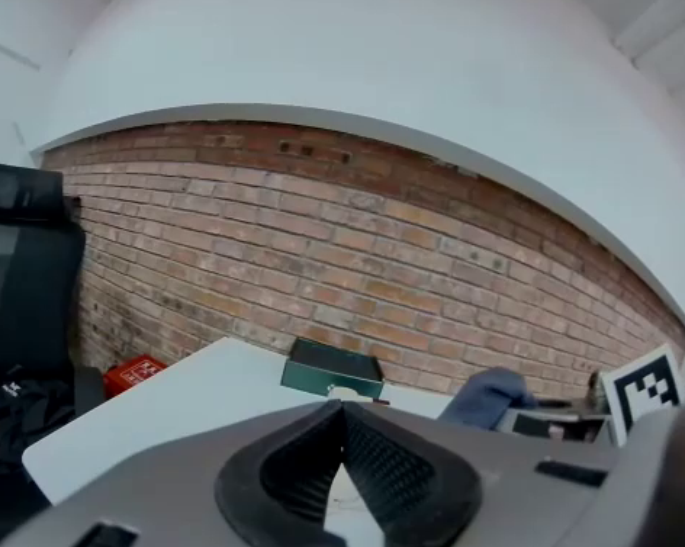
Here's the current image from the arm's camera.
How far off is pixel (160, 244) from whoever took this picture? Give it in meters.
Roughly 0.676 meters.

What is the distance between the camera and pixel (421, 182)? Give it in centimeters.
Depth: 61.6 centimeters.

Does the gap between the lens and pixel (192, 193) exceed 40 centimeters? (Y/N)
Y

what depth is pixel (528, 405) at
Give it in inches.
6.5 inches, roughly.

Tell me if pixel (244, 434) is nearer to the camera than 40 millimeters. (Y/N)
N

